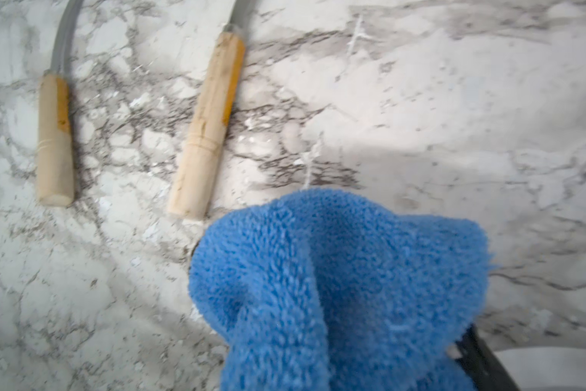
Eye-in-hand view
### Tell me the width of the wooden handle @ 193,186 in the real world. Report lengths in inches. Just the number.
0.9

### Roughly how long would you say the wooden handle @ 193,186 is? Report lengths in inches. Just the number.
5.0

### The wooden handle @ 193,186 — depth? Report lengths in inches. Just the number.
6.4

